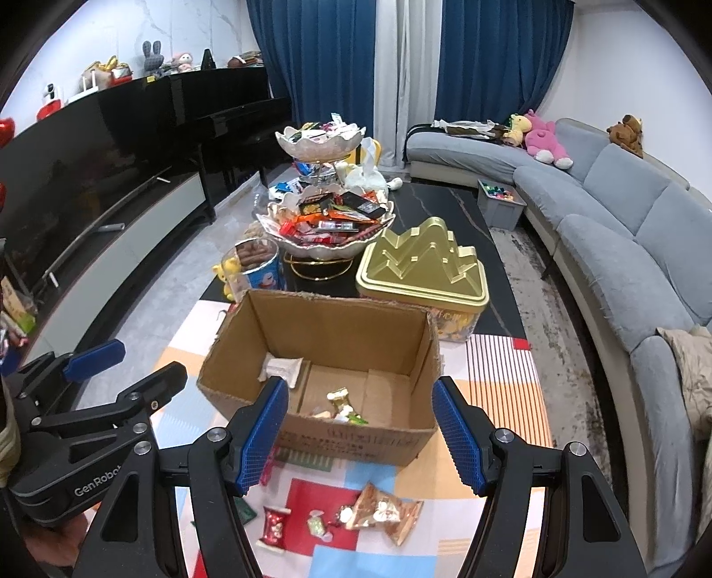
Q: Check whether the distance from the camera to the spot at column 403, row 459 is below 20 centimetres.
(A) Yes
(B) No
A: (B) No
Q: I'd like the distance from the camera to the spot at column 390, row 379.
(A) 39.3 centimetres
(B) 65.9 centimetres
A: (A) 39.3 centimetres
Q: Is the spot at column 406, row 215 nearer to the point the photo was taken from than the spot at column 277, row 322?
(A) Yes
(B) No
A: (B) No
